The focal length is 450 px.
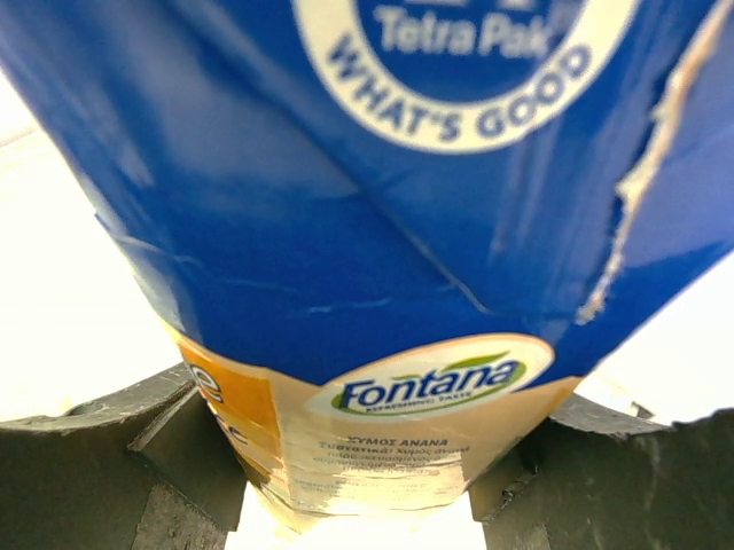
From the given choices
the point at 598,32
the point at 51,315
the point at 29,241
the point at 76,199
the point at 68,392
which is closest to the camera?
the point at 598,32

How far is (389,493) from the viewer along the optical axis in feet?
0.29

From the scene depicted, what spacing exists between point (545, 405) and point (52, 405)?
0.69 m

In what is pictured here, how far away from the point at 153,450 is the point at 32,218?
878mm

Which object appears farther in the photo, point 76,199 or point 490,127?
point 76,199

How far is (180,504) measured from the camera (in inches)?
2.90

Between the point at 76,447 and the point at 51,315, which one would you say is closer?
the point at 76,447

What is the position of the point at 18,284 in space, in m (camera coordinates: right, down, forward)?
(-0.537, 0.018, 0.672)

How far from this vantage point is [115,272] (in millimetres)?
697

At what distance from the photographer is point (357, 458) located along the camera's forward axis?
0.08 metres

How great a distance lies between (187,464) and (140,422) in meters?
0.01

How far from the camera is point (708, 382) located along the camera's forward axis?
0.54 meters

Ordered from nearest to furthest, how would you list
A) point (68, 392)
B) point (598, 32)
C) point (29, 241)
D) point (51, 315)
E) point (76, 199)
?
point (598, 32), point (68, 392), point (51, 315), point (29, 241), point (76, 199)

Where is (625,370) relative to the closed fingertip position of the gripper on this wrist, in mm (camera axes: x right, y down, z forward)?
(351, 117, 470)

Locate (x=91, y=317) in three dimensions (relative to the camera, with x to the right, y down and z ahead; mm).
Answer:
(-413, 66, 649)

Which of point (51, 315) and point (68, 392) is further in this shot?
point (51, 315)

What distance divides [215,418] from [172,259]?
4.6cm

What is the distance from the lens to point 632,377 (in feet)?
2.03

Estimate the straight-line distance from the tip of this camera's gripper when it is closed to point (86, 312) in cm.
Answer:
65.6

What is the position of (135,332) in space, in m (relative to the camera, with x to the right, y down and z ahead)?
(-0.343, 0.086, 0.641)

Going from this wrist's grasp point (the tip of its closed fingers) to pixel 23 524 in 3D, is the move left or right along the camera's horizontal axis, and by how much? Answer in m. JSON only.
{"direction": "left", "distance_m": 0.030}

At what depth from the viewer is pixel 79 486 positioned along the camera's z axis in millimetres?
53

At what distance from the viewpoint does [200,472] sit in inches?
3.11

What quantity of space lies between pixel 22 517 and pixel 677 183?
0.247 ft

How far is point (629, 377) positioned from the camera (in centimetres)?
62.1

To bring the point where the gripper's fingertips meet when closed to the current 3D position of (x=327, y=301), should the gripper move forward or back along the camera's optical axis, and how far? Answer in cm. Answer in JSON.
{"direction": "back", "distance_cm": 9.6}
